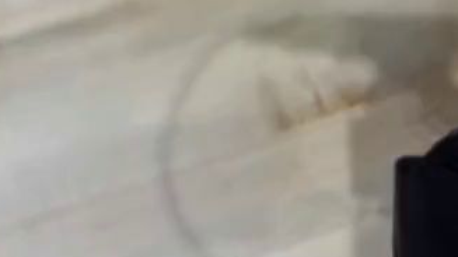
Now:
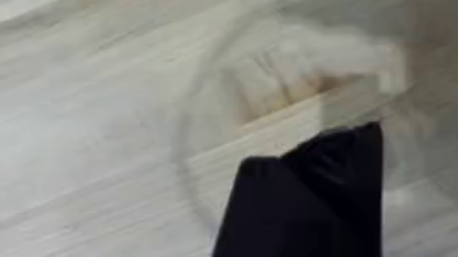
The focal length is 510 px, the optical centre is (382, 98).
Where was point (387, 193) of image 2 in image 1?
hidden
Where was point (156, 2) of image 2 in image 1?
[199, 13]
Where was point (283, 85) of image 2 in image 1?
[317, 98]
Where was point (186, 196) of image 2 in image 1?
[217, 203]
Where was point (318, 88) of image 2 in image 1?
[350, 102]
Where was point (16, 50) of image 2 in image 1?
[57, 53]
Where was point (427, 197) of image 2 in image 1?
hidden
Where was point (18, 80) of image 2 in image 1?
[58, 82]
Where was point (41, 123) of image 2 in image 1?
[77, 126]
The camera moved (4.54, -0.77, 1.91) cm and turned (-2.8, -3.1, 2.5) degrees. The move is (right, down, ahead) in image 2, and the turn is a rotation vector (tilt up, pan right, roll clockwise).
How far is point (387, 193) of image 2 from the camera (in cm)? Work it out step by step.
Match in image 1: hidden, so can't triangulate
Depth ~ 39.8 cm
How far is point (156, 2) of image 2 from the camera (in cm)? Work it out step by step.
Match in image 1: (199, 13)
Lens distortion: small
With the camera's turn undone = (199, 13) rotated by (2.8, 3.1, -2.5) degrees = (224, -4)
Parallax in x = 224 - 156 = 68 px
Pixels from centre = 224 - 382 = -158 px
Depth = (focal length * move right - pixels from centre * move ahead) / parallax = (510 * 4.54 - (-158) * 1.91) / 68 = (2315.4 - (-301.78)) / 68 = 2617.18 / 68 = 38.5 cm
